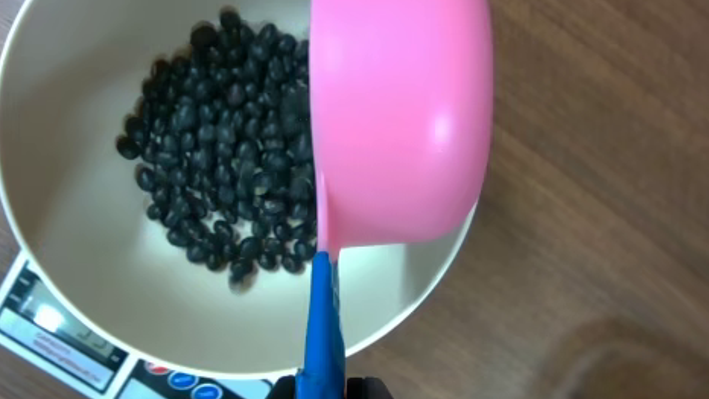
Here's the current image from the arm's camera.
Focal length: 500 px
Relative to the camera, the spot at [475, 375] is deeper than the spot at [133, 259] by 76 mm.
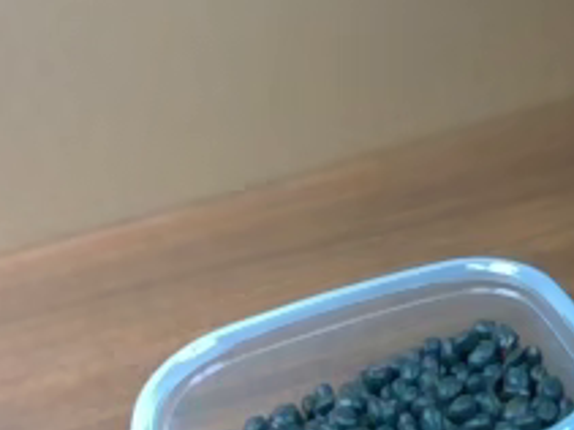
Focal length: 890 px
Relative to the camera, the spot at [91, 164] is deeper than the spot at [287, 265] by 95 mm.
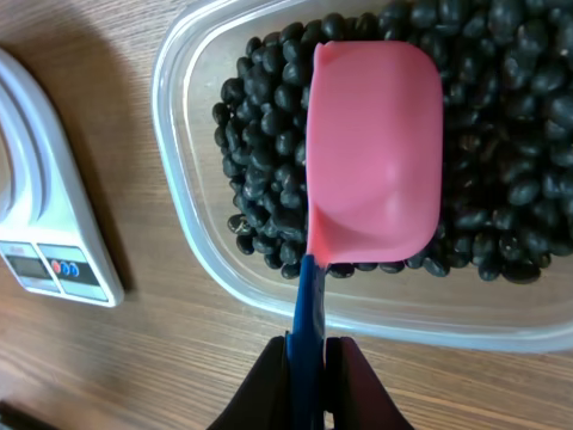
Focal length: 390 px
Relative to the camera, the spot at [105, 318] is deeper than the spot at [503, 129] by 266 mm.
